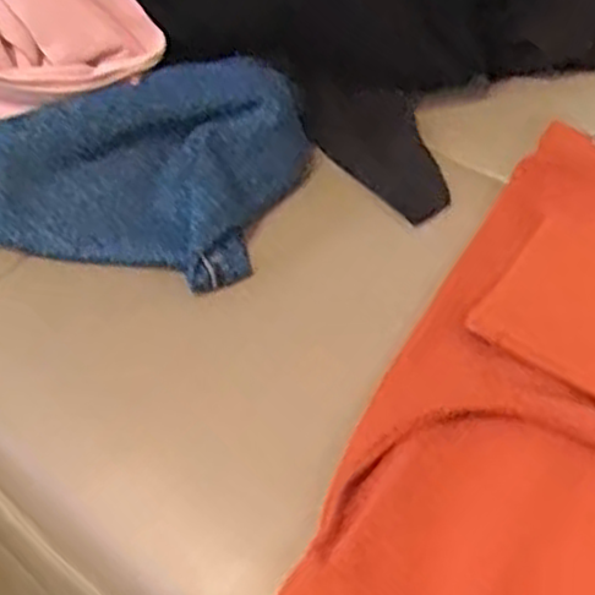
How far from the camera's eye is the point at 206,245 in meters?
0.52

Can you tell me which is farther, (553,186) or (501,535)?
(553,186)

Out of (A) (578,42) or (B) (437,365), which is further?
(A) (578,42)

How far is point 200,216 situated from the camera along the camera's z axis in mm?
526

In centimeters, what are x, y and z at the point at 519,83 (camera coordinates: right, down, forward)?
(14.9, -14.4, 64.4)

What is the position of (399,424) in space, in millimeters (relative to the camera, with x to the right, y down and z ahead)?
(47, 59, 447)

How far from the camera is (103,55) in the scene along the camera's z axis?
0.57 meters

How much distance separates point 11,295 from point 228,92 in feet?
0.57

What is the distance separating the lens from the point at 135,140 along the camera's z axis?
1.771 ft

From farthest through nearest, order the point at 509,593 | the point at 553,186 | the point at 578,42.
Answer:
the point at 578,42
the point at 553,186
the point at 509,593

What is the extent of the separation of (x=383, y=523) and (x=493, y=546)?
4.6cm

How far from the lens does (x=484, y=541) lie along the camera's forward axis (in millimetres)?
407

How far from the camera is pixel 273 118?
21.99 inches

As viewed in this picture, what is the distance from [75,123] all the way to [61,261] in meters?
0.08

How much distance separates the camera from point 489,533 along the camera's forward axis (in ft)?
1.35

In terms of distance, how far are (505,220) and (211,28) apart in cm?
21.9

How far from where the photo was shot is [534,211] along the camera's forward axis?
1.779ft

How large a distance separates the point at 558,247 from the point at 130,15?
291 millimetres

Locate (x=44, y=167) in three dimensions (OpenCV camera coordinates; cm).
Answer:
(-14.8, -7.6, 53.7)

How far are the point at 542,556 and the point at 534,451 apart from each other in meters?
0.05

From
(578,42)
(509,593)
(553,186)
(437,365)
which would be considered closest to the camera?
(509,593)

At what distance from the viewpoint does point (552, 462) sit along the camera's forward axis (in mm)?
436
